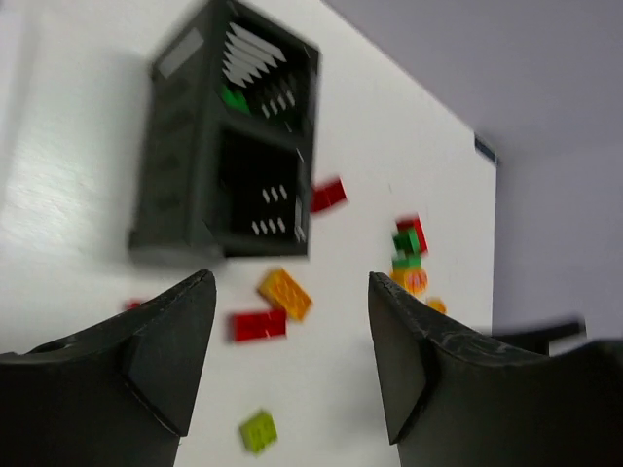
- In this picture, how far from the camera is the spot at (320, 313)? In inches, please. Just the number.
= 19.5
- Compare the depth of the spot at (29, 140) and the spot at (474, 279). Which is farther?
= spot at (474, 279)
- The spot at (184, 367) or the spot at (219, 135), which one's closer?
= spot at (184, 367)
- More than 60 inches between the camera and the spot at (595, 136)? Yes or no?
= No.
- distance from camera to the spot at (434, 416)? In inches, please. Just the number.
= 2.9
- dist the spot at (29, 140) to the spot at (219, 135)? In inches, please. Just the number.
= 6.4
